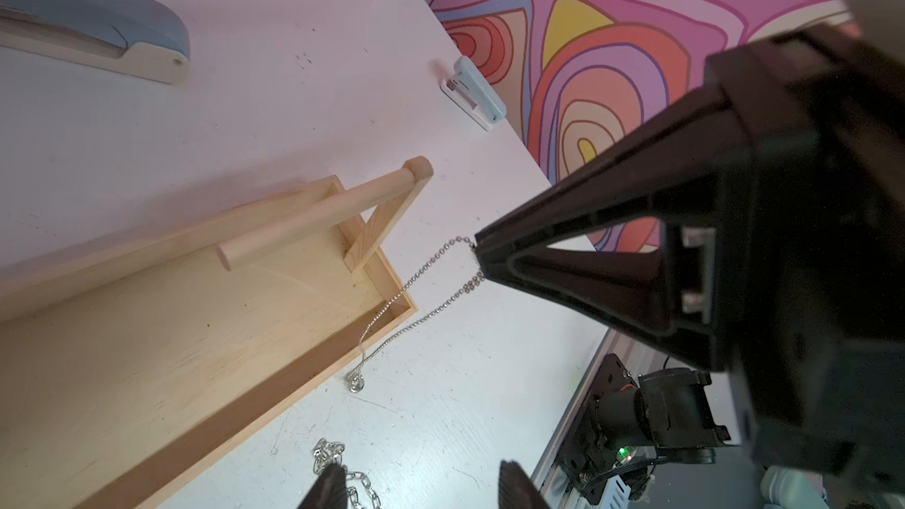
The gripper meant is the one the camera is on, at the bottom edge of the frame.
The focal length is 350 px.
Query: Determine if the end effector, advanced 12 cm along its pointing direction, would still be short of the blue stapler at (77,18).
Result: yes
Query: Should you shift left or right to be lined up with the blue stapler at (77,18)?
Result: left
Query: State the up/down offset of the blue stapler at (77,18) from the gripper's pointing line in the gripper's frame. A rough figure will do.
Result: up 14 cm
